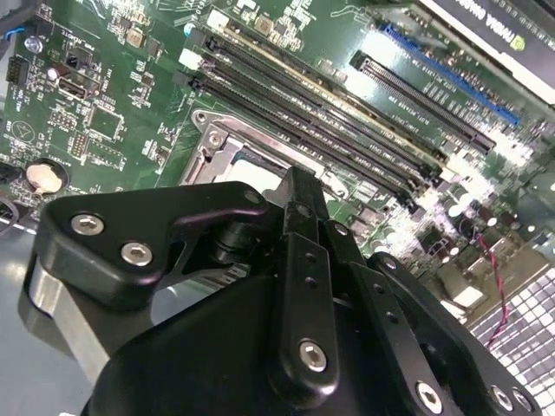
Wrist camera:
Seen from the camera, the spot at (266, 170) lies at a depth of 19.9 cm.
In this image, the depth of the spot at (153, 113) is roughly 19.0 cm.
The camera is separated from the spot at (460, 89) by 18.3 cm.
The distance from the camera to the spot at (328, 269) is 9.4 cm.
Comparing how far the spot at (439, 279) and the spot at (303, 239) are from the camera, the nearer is the spot at (303, 239).
